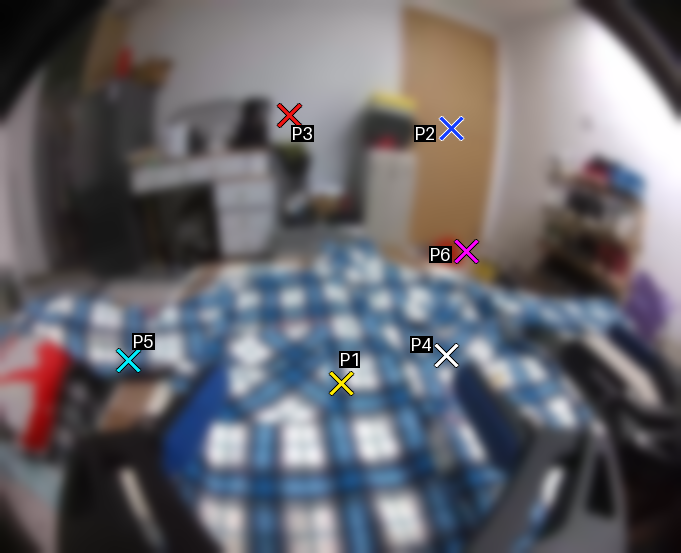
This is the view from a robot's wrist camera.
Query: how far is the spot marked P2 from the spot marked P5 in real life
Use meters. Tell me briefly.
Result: Somewhere around 2.12 m.
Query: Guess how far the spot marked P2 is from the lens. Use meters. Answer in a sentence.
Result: The camera is 1.52 m from the spot marked P2.
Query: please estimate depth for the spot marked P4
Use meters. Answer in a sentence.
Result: The camera is 0.35 m from the spot marked P4.
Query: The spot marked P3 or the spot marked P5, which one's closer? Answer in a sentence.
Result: The spot marked P5 is closer to the camera.
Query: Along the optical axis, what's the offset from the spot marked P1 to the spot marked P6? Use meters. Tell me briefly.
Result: 1.67 m behind.
